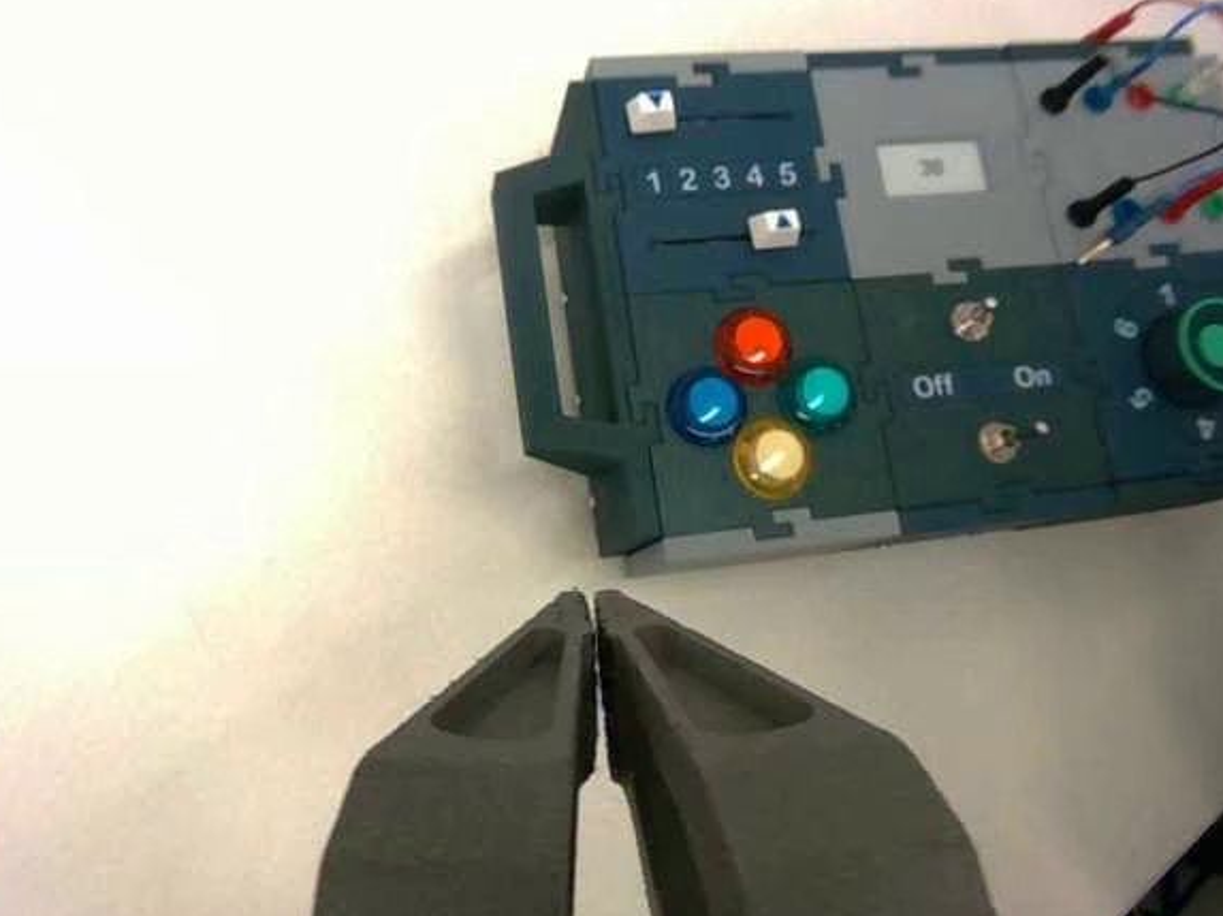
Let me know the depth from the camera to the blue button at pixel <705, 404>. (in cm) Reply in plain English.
In camera coordinates, the blue button at pixel <705, 404> has a depth of 36.1 cm.

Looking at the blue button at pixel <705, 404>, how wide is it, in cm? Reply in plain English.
The blue button at pixel <705, 404> measures 3.0 cm across.

